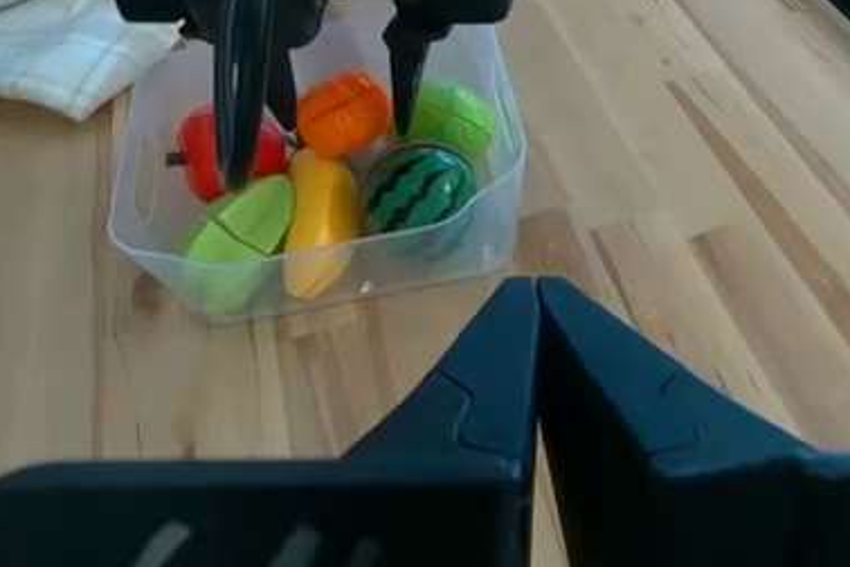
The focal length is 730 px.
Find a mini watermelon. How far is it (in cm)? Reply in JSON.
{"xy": [421, 187], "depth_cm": 37.2}
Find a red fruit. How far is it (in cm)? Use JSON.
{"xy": [196, 156], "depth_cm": 39.4}
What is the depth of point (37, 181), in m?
0.463
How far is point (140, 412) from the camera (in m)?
0.358
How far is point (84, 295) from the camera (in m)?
0.404
